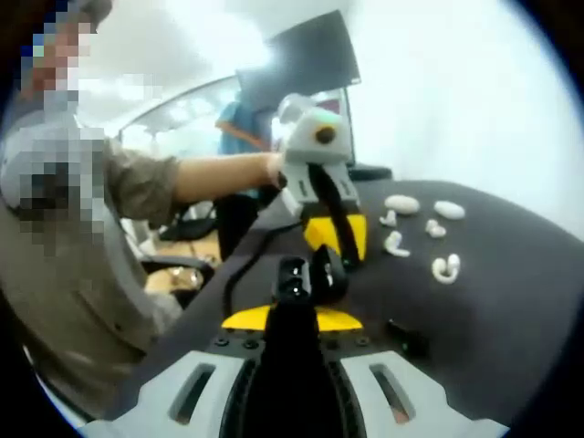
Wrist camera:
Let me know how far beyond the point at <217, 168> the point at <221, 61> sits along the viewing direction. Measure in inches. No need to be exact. 70 inches
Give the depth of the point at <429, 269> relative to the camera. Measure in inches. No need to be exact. 6 inches
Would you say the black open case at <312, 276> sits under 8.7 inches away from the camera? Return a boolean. True
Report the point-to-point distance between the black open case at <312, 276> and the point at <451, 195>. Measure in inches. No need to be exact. 20 inches
